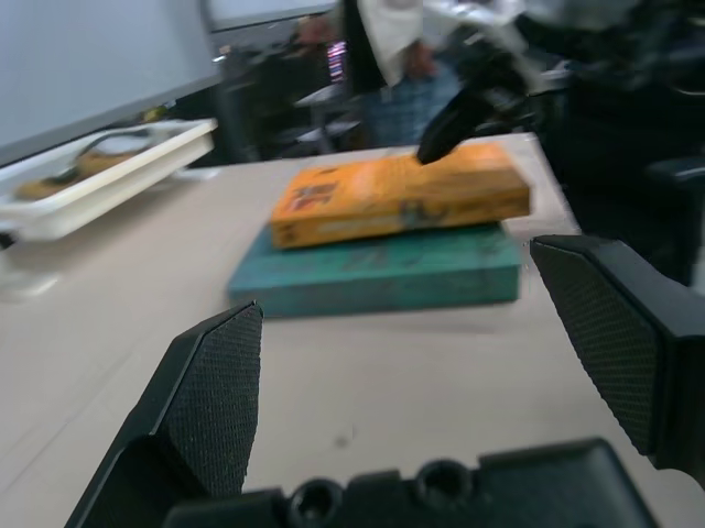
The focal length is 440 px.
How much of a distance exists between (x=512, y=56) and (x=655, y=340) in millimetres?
279

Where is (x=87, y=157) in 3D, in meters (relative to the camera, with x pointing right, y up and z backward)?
(-0.373, 0.154, -0.601)

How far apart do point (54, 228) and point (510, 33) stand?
1.530 ft

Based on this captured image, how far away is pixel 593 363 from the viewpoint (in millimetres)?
82

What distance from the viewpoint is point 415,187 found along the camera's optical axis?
1.179ft

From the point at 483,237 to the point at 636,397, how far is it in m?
0.280

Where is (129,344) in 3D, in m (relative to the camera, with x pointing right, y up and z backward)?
(-0.164, -0.058, -0.316)

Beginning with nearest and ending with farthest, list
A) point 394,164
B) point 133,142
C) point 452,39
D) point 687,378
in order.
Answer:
point 687,378
point 452,39
point 394,164
point 133,142

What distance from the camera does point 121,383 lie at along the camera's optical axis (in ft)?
0.931

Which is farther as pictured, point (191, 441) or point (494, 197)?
point (494, 197)

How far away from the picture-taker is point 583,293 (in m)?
0.082

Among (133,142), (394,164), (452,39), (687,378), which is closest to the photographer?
(687,378)

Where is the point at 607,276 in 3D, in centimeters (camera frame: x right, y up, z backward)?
(4.4, -0.2, -7.4)

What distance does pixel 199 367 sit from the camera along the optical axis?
0.075m

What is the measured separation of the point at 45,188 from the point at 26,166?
9.0 centimetres

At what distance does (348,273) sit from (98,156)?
0.479m

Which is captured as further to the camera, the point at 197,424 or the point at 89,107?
the point at 89,107

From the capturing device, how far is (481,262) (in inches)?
12.21

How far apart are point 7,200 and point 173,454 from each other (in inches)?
23.60

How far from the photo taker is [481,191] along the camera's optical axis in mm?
331

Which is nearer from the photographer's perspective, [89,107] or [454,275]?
[454,275]

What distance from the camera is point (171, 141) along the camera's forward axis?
0.600 metres

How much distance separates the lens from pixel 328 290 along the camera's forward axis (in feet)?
1.049
